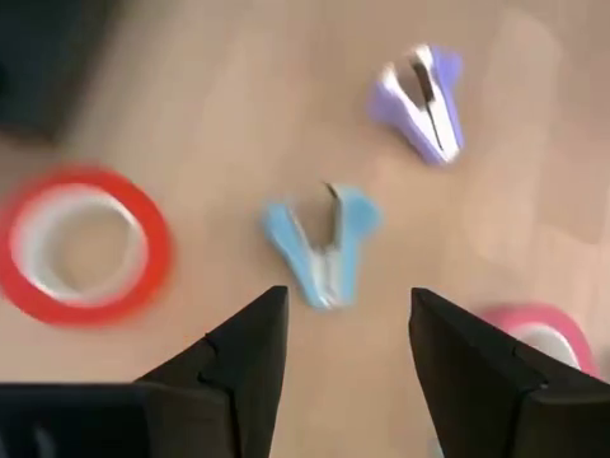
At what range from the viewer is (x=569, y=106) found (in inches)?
9.95

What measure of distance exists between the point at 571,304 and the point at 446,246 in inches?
3.18

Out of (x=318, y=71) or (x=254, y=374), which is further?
(x=318, y=71)

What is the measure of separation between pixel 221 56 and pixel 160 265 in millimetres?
114

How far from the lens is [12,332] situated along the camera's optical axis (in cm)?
16.6

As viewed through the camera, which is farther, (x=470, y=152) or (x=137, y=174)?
(x=470, y=152)

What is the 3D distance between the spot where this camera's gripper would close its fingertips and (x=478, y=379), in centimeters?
4.4

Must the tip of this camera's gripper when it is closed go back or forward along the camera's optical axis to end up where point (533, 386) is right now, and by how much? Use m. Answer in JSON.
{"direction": "back", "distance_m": 0.051}

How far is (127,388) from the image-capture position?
0.116ft

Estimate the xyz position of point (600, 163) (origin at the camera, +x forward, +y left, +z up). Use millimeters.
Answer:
(249, -181, 40)

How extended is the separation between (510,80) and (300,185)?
14.9cm

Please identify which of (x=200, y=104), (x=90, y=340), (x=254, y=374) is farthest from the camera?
(x=200, y=104)

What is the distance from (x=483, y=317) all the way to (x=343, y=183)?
0.10 metres

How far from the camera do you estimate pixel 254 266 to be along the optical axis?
0.19 metres

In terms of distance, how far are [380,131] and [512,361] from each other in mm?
172

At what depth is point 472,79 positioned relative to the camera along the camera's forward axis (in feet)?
0.79

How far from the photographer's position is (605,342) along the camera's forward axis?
224 mm

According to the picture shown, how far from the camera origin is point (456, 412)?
7.7cm

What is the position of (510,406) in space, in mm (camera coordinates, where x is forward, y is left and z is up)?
(60, -31, -26)

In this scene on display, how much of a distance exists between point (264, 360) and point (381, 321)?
133 millimetres

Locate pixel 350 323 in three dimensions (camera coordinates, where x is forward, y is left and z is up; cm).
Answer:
(19.6, -2.2, -4.5)

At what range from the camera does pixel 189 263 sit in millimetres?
187

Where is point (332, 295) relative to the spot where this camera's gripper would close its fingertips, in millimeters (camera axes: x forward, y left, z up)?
(77, -1, -10)

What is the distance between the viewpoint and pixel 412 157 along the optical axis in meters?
0.22

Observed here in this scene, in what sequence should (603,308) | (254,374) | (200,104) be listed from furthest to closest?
(603,308) > (200,104) > (254,374)

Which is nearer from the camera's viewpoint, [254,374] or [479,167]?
[254,374]

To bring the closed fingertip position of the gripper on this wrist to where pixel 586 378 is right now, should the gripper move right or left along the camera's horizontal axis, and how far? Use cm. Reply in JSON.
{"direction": "right", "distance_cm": 3.2}
